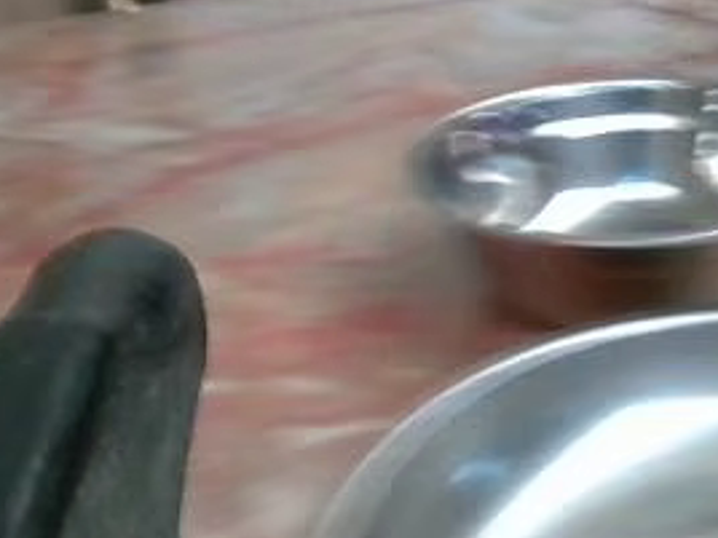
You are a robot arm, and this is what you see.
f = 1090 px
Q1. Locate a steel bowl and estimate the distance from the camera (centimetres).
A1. <630, 172>, 38cm

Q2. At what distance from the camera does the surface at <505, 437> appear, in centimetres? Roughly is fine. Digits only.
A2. 25

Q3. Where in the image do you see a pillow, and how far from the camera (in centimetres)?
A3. Pillow not found

